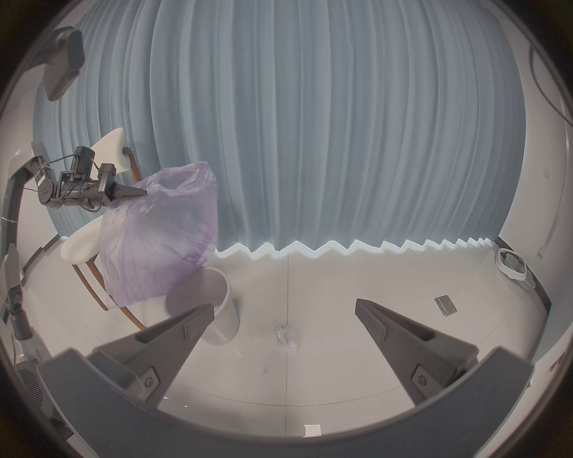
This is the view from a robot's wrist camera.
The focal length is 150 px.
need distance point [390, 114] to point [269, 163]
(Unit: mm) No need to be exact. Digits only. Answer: 565
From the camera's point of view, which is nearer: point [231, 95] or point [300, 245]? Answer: point [231, 95]
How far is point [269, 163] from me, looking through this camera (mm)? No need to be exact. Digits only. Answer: 662
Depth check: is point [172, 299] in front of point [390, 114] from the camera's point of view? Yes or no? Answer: yes
